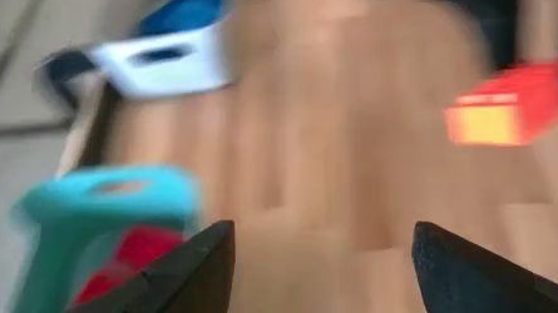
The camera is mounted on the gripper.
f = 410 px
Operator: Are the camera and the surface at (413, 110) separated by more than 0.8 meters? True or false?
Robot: false
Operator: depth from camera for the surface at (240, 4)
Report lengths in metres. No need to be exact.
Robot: approx. 0.52 meters
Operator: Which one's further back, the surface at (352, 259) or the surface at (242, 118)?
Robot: the surface at (242, 118)
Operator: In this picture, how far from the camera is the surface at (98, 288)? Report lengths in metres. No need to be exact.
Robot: approx. 0.31 meters
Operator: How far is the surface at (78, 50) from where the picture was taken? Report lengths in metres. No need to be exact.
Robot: approx. 0.44 meters
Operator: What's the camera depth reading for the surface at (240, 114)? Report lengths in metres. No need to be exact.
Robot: approx. 0.42 meters
